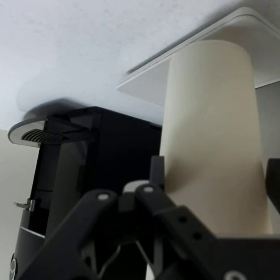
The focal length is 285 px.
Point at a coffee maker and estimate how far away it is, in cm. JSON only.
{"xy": [119, 147], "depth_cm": 47.1}
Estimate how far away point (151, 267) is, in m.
0.111
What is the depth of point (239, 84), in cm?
18.5
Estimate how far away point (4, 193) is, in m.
0.956
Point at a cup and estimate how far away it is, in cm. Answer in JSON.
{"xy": [214, 128], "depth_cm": 16.6}
